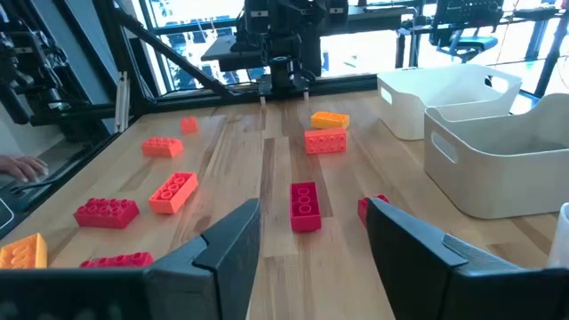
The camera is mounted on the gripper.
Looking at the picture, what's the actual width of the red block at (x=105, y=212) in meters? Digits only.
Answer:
0.035
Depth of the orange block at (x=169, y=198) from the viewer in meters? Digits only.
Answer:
0.352
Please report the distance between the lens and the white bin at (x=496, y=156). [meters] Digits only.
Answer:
0.256
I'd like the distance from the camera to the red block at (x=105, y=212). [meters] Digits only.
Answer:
0.342
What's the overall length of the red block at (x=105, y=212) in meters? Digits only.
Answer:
0.072
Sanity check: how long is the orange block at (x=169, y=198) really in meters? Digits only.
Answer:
0.068
